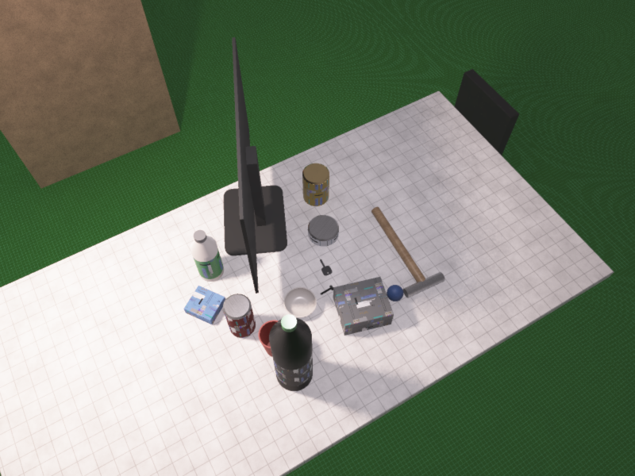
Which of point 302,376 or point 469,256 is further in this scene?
point 469,256

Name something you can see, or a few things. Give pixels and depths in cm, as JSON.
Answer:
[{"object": "box", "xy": [205, 305], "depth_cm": 142.8}, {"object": "ball", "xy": [394, 293], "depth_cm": 143.2}, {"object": "bowl", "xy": [300, 301], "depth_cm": 145.9}]

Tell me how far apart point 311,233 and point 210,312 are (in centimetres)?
33.8

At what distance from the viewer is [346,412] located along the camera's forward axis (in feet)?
4.325

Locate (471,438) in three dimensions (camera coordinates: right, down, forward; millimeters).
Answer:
(568, 738, 2100)

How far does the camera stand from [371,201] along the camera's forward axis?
162.8cm

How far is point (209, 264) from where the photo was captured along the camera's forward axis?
1.418m

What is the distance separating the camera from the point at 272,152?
280.8 cm

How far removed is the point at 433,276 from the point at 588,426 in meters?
1.133

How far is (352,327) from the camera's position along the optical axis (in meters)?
1.380

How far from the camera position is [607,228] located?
8.449 ft

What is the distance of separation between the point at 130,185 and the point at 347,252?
5.057 feet

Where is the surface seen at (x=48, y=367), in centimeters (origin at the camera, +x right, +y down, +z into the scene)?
(-64.9, 31.3, 137.4)

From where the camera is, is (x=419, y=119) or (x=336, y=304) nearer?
(x=336, y=304)

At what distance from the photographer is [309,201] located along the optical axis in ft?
5.245

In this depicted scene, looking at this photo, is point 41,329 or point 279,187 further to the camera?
point 279,187

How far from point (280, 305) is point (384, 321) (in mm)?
268

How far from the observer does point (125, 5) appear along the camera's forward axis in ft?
7.272
